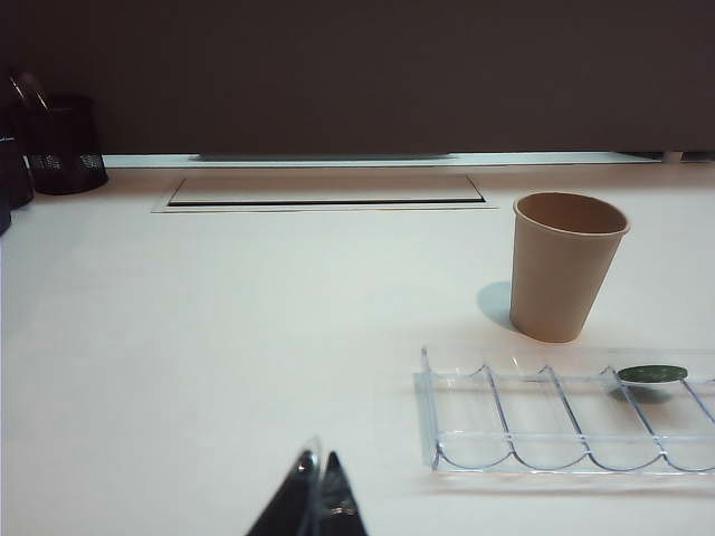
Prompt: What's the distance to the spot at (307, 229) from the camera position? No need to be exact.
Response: 21 inches

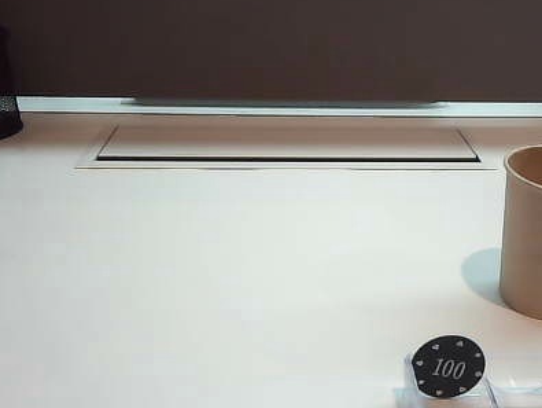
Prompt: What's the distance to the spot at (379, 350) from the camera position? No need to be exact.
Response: 14 inches

